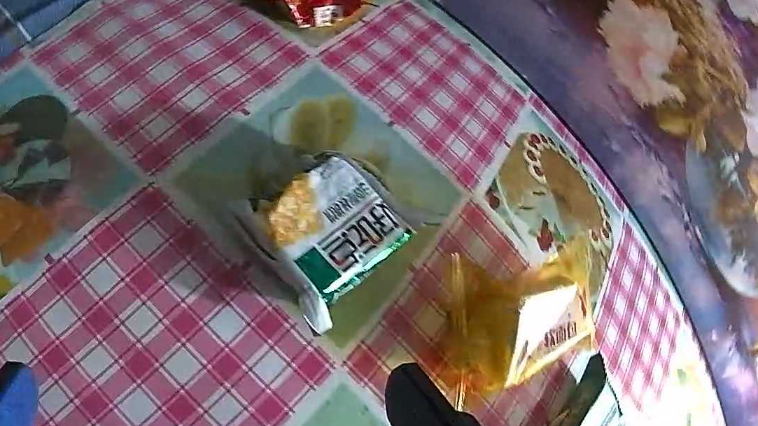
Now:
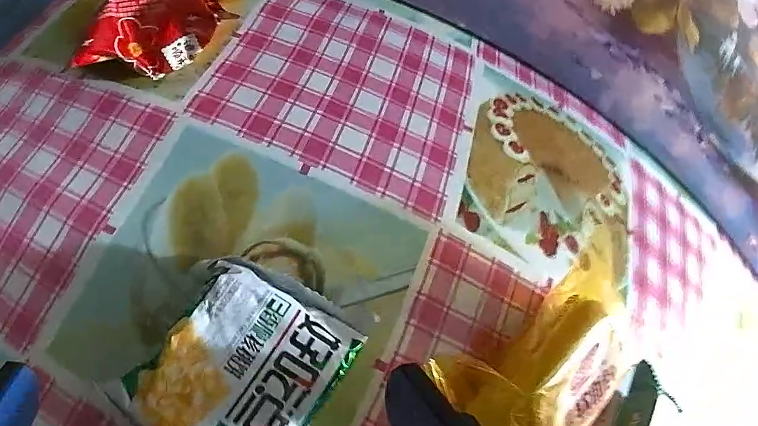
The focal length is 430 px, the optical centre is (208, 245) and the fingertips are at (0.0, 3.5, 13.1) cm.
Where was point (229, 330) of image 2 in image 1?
[332, 190]
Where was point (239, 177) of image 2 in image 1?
[345, 112]
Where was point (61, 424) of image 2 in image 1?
[168, 235]
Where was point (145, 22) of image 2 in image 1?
out of view
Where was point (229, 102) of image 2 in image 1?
[348, 62]
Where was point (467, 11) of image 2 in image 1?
[531, 67]
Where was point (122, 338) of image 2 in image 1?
[235, 187]
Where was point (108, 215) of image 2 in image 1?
[246, 103]
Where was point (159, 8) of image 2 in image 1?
out of view
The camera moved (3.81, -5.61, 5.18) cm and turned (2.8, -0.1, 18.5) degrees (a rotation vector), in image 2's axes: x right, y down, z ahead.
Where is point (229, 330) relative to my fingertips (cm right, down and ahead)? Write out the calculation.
Match in image 1: (332, 190)
Lens distortion: small
Corrected for the turn = (332, 190) rotated by (-2.8, 0.1, -18.5) degrees = (312, 175)
Disparity in y = 175 - 330 = -155 px
Pixels from centre = 175 - 245 = -70 px
Depth = (focal length * move down - pixels from centre * move ahead) / disparity = (430 * (-5.61) - (-70) * 5.18) / (-155) = (-2412.3 - (-362.6)) / (-155) = -2049.7 / (-155) = 13.2 cm
Right of the camera = (x - centre x) * depth / focal length = (229 - 208) * 13.2 / 430 = 0.6 cm
Down from the camera = (y - centre y) * depth / focal length = (330 - 245) * 13.2 / 430 = 2.6 cm
From the fingertips = (right, down, depth) - fingertips = (0.6, 2.6, 13.2) - (0.0, 3.5, 13.1) = (0.6, -0.9, 0.1) cm
Would the fingertips close on that exact spot? yes
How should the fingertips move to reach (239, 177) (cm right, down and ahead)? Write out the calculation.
Match in image 1: (345, 112)
Lens distortion: too large to triangulate
Depth: about 17.6 cm
Right of the camera = (x - centre x) * depth / focal length = (239 - 208) * 17.6 / 430 = 1.3 cm
Down from the camera = (y - centre y) * depth / focal length = (177 - 245) * 17.6 / 430 = -2.8 cm
From the fingertips = (right, down, depth) - fingertips = (1.3, -2.8, 17.6) - (0.0, 3.5, 13.1) = (1.3, -6.3, 4.5) cm
Would the fingertips close on that exact spot? no
